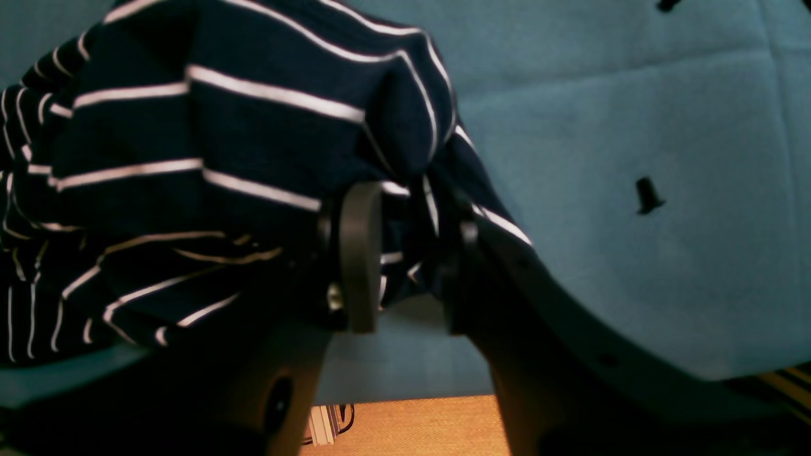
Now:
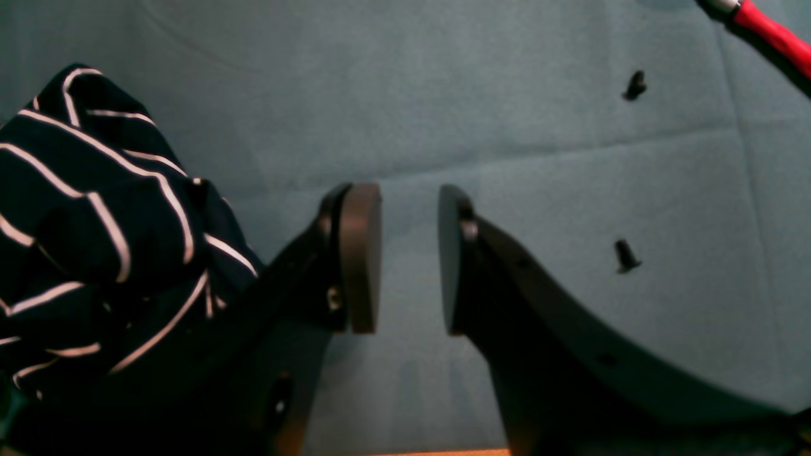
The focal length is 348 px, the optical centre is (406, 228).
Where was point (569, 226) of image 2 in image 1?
[587, 163]
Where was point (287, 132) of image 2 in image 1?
hidden
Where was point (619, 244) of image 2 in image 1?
[642, 182]
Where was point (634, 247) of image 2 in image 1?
[658, 185]
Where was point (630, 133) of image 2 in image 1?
[661, 53]
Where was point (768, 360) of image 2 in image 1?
[790, 301]
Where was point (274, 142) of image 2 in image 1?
hidden
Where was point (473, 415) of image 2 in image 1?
[481, 363]
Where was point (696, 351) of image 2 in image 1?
[716, 293]
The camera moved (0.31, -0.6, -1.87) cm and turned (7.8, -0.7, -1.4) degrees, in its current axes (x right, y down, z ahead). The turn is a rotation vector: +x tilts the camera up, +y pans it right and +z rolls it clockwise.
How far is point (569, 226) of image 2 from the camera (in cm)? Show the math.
Match in image 1: (587, 163)
Lens distortion: small
Corrected for the turn = (587, 163) rotated by (-7.8, 0.7, 1.4) degrees = (591, 215)
Disparity in x = 591 - 569 = 22 px
Pixels from centre = 591 - 406 = 185 px
Depth = (focal length * move right - pixels from centre * move ahead) / disparity = (348 * 0.31 - 185 * (-1.87)) / 22 = (107.88 - (-345.95)) / 22 = 453.83 / 22 = 20.6 cm
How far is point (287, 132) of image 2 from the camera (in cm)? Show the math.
Match in image 1: hidden, so can't triangulate
Depth ≈ 22.3 cm
